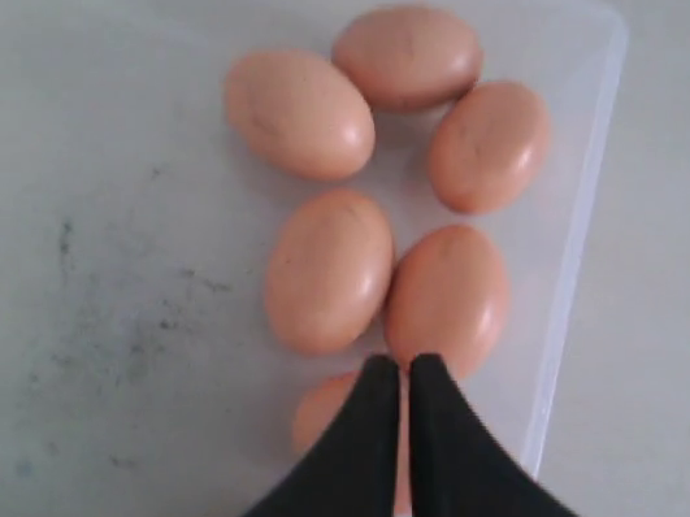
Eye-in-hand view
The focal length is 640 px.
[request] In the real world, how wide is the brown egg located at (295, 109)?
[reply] Maybe 0.053 m.
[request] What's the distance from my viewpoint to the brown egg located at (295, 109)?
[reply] Depth: 0.214 m.
